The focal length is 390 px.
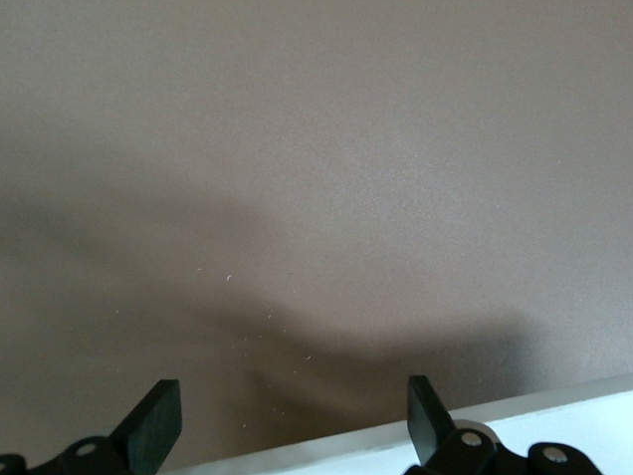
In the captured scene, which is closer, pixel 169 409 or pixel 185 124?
pixel 169 409

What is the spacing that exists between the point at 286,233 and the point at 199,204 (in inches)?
1.84

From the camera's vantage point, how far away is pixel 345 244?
0.697ft

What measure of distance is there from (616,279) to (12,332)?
348 mm

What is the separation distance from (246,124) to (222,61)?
32 millimetres

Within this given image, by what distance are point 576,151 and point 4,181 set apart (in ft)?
1.007

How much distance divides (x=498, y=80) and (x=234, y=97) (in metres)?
0.145

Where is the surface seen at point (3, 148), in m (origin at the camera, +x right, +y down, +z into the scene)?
(-0.146, -0.041, 0.181)

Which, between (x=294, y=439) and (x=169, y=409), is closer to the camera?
(x=169, y=409)

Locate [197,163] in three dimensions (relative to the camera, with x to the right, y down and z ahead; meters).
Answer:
(-0.060, -0.037, 0.195)

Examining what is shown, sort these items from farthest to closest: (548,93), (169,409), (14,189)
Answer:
1. (548,93)
2. (14,189)
3. (169,409)

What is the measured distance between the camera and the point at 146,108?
0.617 feet

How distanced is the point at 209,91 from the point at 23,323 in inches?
5.83

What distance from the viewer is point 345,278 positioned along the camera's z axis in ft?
0.705

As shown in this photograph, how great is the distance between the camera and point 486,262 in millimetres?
227

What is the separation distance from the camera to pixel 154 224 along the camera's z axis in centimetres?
19.6

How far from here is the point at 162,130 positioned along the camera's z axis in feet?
0.625

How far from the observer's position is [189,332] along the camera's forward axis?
20.5cm

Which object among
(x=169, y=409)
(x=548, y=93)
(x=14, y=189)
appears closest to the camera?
(x=169, y=409)

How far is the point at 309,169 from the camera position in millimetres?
204

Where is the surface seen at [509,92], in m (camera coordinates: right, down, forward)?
(0.109, -0.082, 0.216)

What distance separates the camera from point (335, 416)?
225 mm

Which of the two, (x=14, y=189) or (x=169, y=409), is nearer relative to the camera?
(x=169, y=409)
